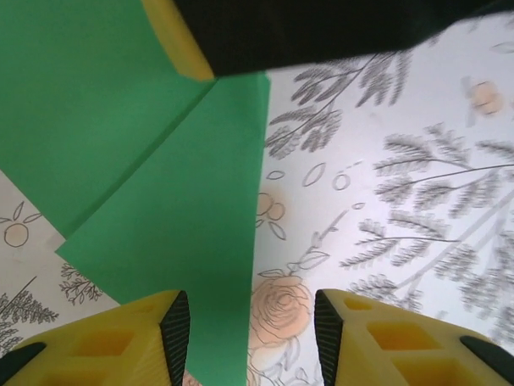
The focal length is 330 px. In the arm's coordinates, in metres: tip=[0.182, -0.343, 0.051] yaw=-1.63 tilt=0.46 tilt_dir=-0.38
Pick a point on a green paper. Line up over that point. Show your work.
Green paper: at (78, 92)
Going straight down, the gripper lands at: (238, 272)
Error right in the image ≈ -0.055 m
Error up in the image ≈ 0.066 m
Image right, in the arm's axes = (cos(yaw), sin(yaw)) = (cos(-1.63), sin(-1.63)) = (-0.059, -0.998)
Image up, in the arm's axes = (-sin(yaw), cos(yaw)) = (0.998, -0.059)
Move = error right * image right + error up * image up = -0.055 * (-0.059, -0.998) + 0.066 * (0.998, -0.059) = (0.069, 0.051) m
Target = tip + move = (0.182, -0.343) + (0.069, 0.051) = (0.251, -0.292) m
Distance to move = sqrt(0.069^2 + 0.051^2) = 0.086 m
Lined up to begin with (within 0.02 m)? 0.086 >= 0.02, so no
